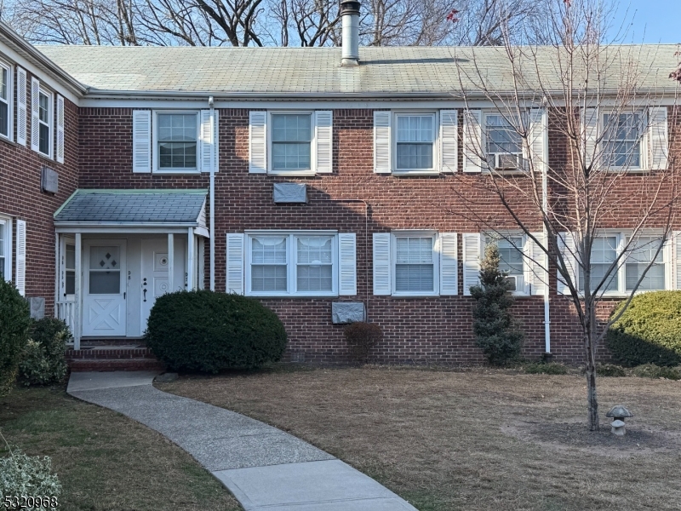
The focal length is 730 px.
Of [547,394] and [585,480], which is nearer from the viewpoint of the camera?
[585,480]

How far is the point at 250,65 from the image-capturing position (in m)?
16.8

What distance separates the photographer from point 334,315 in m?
14.7

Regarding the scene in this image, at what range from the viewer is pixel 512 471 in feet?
21.2

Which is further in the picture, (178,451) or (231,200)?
(231,200)

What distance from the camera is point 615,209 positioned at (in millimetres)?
14719

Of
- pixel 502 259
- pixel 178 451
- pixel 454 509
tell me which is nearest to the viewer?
pixel 454 509

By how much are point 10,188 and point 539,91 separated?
9.02 m

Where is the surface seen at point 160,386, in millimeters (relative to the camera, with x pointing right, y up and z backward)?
(-2786, -2022, -11367)

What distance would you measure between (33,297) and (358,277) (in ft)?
20.0

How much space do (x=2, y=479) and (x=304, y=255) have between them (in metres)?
10.5

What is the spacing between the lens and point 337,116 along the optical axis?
15.1 meters

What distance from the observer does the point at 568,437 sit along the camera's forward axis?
785 centimetres

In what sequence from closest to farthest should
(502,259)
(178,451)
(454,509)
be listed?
(454,509) < (178,451) < (502,259)

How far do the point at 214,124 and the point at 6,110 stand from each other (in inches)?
168

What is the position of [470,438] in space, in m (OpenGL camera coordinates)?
(1.37, -1.92, -7.74)

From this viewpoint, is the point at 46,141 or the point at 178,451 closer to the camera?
the point at 178,451

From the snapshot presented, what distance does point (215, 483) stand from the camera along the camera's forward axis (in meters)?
6.21

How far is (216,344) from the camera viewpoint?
1236cm

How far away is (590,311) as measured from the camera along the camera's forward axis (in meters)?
8.08

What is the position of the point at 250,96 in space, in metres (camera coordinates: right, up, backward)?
(-1.81, 3.20, -14.82)

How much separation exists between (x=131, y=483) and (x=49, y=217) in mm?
8438

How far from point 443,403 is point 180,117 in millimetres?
8577
